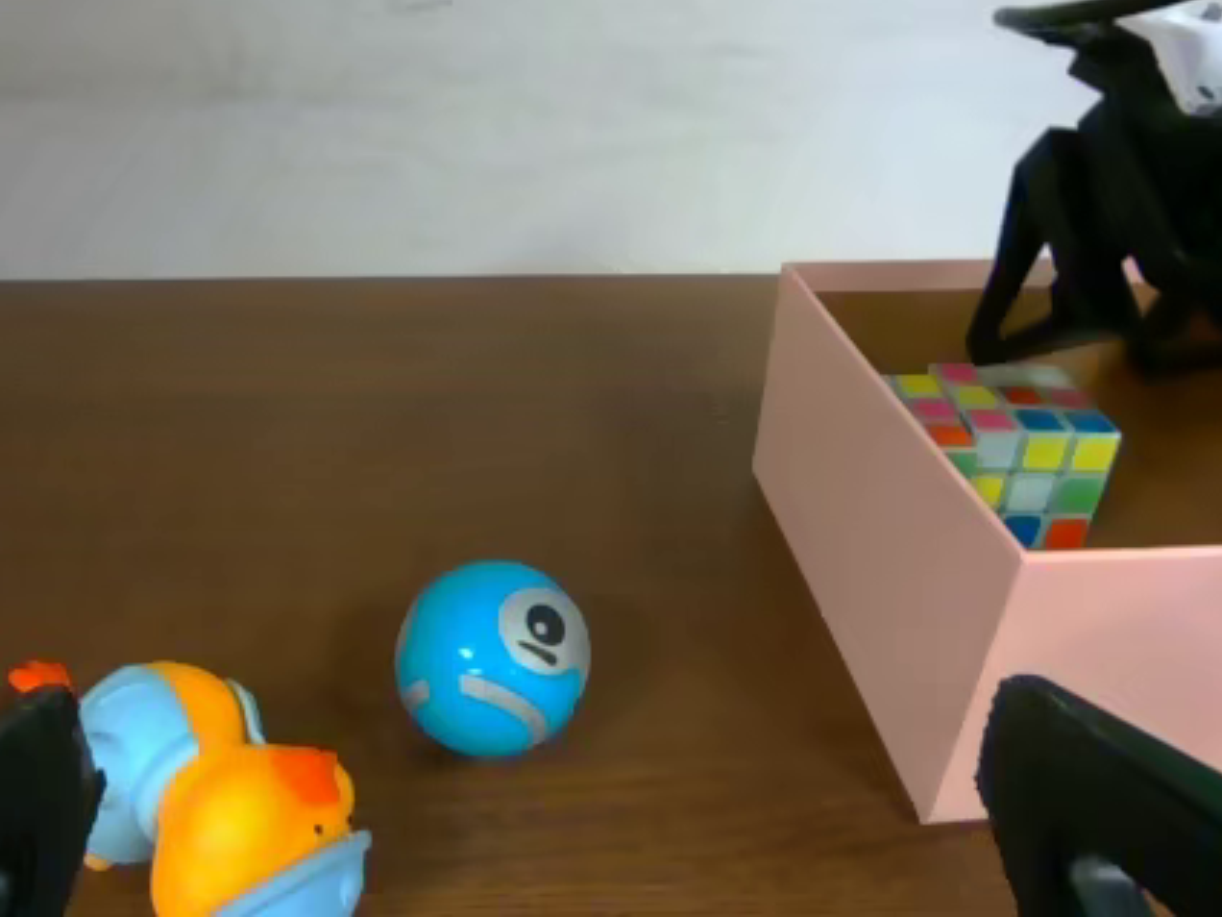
Query: The blue ball at (491, 638) — how wide is it in reality? (Unit: millimetres) Digits only.
Result: 56
Query: Which has more distance from the camera: the blue ball at (491, 638) or the colour cube at (1021, 431)?
Result: colour cube
